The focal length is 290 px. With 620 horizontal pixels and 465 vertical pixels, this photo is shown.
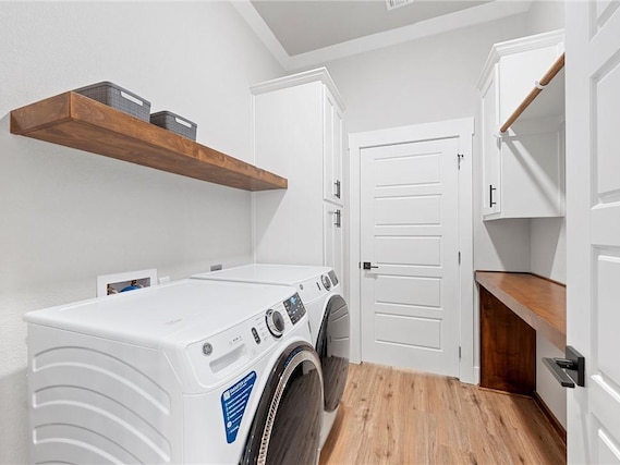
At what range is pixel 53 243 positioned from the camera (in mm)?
975

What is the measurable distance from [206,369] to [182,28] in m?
1.82

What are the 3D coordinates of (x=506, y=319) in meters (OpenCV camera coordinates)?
(1.49, 0.67, 2.30)

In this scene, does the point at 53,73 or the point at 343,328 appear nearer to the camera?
the point at 53,73

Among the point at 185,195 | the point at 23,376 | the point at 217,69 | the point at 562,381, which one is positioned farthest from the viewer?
the point at 217,69

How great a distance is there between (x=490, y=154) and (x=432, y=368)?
1.82m

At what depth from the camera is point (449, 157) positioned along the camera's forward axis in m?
2.55

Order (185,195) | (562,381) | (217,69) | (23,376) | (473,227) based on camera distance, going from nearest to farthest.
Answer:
(562,381) < (23,376) < (185,195) < (217,69) < (473,227)

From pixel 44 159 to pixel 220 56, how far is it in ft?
4.57

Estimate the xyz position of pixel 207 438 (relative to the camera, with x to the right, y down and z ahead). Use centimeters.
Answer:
(-20, 41, 56)

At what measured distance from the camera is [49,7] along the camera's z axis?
3.19 ft

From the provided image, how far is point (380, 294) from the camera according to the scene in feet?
9.02

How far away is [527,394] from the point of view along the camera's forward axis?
2.22 metres

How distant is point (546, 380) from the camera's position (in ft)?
6.62

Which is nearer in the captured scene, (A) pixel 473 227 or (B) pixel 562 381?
(B) pixel 562 381

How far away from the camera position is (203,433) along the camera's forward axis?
22.0 inches

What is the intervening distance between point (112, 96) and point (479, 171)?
2.54 m

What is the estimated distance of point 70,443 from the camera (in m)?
0.70

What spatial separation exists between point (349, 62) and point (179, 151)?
7.66 feet

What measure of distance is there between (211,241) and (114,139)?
90 cm

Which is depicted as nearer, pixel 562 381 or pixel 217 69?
pixel 562 381

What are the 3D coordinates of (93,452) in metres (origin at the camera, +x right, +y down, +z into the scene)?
(-0.51, 0.52, 0.66)

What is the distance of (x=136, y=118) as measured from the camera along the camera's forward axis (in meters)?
0.97
